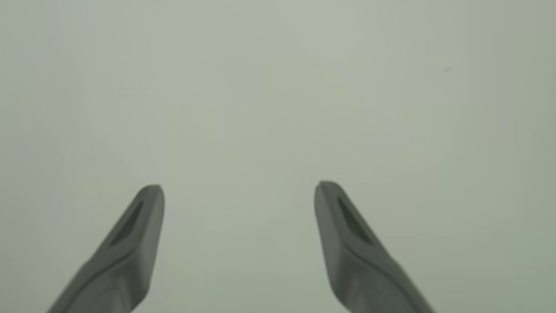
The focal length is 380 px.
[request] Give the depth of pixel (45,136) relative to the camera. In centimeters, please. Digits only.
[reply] 43.5
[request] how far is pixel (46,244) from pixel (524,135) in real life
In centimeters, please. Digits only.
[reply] 55.5
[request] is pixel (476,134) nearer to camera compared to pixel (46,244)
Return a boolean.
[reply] True
